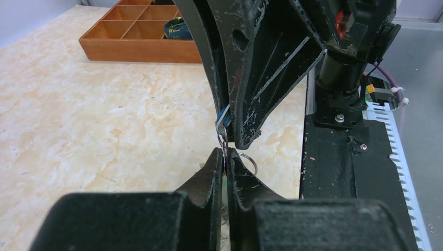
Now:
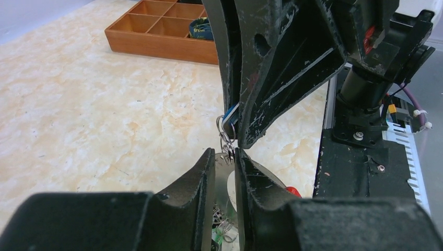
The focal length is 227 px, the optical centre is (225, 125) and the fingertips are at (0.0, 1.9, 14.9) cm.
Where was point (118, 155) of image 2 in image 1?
[104, 163]
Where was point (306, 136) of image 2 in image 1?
[289, 124]
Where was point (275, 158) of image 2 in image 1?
[261, 149]
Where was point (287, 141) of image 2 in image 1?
[271, 131]
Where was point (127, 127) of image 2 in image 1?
[110, 135]
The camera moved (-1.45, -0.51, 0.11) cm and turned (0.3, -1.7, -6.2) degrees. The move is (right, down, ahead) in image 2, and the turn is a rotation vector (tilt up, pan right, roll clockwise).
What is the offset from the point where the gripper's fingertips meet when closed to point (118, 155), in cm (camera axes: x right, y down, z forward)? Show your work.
Match in image 1: (104, 163)
Lens distortion: small
Without the rotation = (104, 163) rotated by (-0.3, 1.7, 6.2) degrees = (109, 151)
Parallax in x = 109 − 118 = -9 px, too small to triangulate
Depth ≈ 31.5 cm
Right of the camera = (x − centre x) × depth ÷ focal length = (118 − 225) × 31.5 ÷ 227 = -14.8 cm
Down from the camera = (y − centre y) × depth ÷ focal length = (155 − 125) × 31.5 ÷ 227 = 4.2 cm
Offset = (right, down, depth) − fingertips = (-14.8, 4.2, 31.5) − (0.0, 1.9, 14.9) = (-14.8, 2.3, 16.6) cm
Between the fingers? no
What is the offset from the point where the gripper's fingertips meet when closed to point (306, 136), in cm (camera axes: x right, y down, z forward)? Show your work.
Match in image 1: (289, 124)
Lens distortion: small
Without the rotation = (289, 124) rotated by (-0.3, 1.7, 6.2) degrees = (296, 133)
Parallax in x = 296 − 306 = -10 px
Pixels from centre = 296 − 225 = 71 px
Depth = (focal length × move right − pixels from centre × move ahead) ÷ parallax = (227 × (-1.45) − 71 × 0.11) ÷ (-10) = (-329.15 − 7.81) ÷ (-10) = -336.96 ÷ (-10) = 33.7 cm
Right of the camera = (x − centre x) × depth ÷ focal length = (306 − 225) × 33.7 ÷ 227 = 12.0 cm
Down from the camera = (y − centre y) × depth ÷ focal length = (136 − 125) × 33.7 ÷ 227 = 1.6 cm
Offset = (right, down, depth) − fingertips = (12.0, 1.6, 33.7) − (0.0, 1.9, 14.9) = (12.0, -0.3, 18.8) cm
Between the fingers? no
